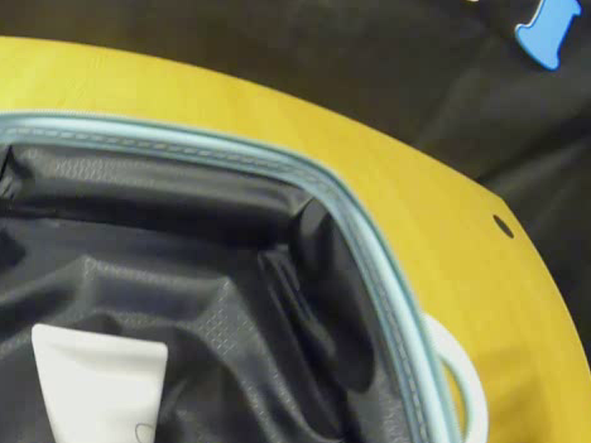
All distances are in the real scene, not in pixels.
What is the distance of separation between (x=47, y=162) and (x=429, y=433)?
0.766 feet

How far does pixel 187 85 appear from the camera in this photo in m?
0.46

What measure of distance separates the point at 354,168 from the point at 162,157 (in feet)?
1.04

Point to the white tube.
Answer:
(101, 442)

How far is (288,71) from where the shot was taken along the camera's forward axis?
57.6cm

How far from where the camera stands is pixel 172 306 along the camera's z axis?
7.74 inches

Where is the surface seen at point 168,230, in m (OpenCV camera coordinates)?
(-0.072, 0.005, 0.222)

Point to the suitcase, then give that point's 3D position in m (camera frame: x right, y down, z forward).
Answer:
(212, 152), at (-0.041, -0.042, 0.210)

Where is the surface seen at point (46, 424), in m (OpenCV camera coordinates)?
(-0.097, 0.095, 0.121)

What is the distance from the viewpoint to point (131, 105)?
1.206 feet

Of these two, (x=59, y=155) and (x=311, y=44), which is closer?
(x=59, y=155)

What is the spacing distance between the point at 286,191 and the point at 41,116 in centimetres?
14.1

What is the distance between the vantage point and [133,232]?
0.21 meters

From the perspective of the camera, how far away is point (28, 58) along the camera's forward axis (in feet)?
1.23

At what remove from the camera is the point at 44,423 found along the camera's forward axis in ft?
0.40

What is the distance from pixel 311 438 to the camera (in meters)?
0.18

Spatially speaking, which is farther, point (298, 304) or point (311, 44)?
point (311, 44)

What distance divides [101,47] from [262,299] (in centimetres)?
47.0

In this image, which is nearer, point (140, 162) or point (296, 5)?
point (140, 162)
